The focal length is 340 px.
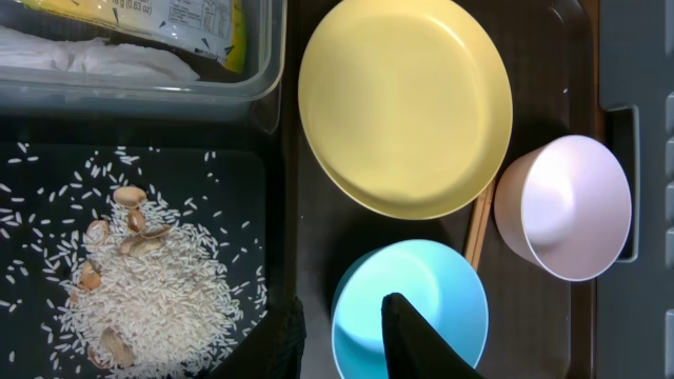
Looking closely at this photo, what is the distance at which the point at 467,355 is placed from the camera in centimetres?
25.7

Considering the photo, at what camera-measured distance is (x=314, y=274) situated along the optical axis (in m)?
0.27

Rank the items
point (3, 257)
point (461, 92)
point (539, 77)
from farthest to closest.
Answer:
1. point (539, 77)
2. point (461, 92)
3. point (3, 257)

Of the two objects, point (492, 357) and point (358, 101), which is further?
point (492, 357)

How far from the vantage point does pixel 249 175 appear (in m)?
0.25

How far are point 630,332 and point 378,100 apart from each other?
32.2 cm

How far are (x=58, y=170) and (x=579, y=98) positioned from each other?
0.45m

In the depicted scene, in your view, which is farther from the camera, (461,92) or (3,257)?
(461,92)

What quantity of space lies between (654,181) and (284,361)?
384mm

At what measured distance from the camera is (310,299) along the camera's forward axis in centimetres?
26.3

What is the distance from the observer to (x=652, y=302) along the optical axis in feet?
1.00

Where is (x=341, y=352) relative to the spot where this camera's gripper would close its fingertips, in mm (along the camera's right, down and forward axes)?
(3, 86, 157)

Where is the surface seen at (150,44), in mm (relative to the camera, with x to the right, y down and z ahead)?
(-126, -97, 225)

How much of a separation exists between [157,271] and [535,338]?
0.33 metres

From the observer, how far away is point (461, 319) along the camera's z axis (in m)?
0.27

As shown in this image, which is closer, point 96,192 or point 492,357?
point 96,192

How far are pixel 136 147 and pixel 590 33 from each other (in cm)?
42.8

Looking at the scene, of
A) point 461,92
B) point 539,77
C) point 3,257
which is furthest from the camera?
point 539,77

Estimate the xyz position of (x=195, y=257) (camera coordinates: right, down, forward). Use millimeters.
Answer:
(-100, 47, 237)

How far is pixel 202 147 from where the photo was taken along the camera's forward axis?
24.2 centimetres

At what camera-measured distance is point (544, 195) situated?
32.2 cm

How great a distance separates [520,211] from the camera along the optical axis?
263mm

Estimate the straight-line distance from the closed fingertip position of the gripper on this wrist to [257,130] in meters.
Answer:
0.15

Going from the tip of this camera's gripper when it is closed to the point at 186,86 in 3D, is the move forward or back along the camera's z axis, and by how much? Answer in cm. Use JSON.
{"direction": "forward", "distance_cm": 5.5}

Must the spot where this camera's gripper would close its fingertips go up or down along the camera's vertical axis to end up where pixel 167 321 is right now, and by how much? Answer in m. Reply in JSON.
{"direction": "down", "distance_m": 0.053}

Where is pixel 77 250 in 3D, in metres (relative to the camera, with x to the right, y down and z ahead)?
(-0.170, 0.039, 0.220)

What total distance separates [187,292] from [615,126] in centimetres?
41.8
